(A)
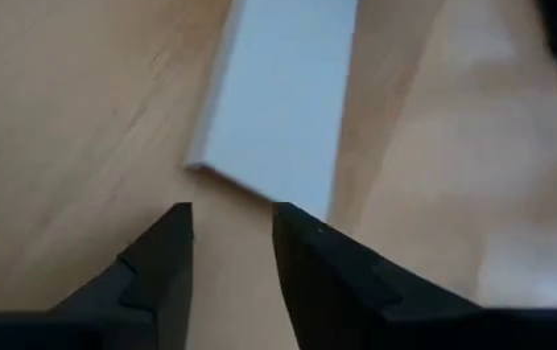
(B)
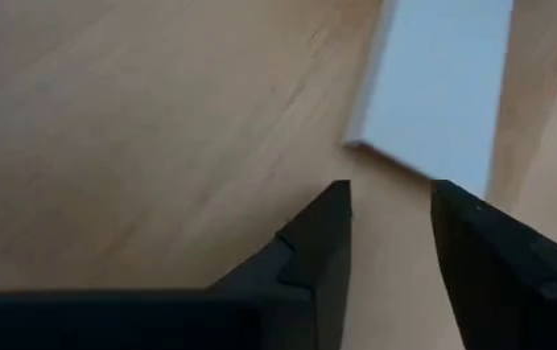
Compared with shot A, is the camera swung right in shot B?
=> no
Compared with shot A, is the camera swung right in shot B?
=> no
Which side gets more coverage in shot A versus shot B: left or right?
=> right
